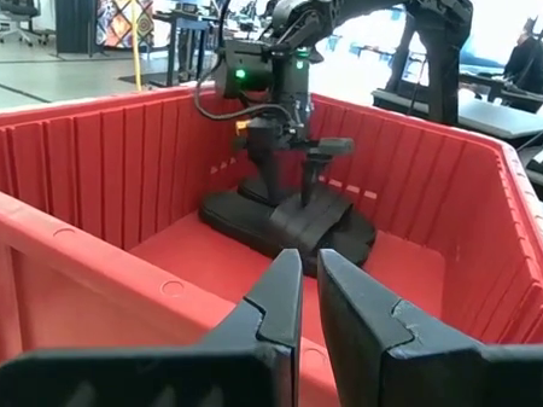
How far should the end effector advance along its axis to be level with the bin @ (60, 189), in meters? Approximately 0.241 m.
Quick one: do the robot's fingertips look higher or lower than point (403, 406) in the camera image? Higher.
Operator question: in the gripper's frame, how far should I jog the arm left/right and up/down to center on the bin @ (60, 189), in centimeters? Left: 20.6 cm / down: 6.3 cm.
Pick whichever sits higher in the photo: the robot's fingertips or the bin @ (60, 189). The bin @ (60, 189).
